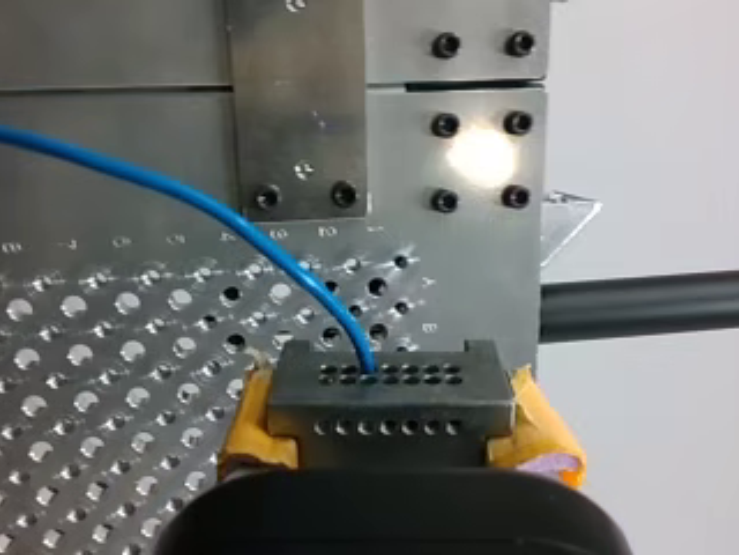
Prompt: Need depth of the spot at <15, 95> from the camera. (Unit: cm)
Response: 25.6

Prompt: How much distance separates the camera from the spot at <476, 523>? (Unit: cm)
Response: 7.9

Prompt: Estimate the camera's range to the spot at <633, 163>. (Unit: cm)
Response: 51.1

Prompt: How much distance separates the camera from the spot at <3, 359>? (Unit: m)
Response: 0.275

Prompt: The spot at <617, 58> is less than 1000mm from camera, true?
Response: yes

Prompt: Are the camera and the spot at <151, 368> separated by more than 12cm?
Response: yes

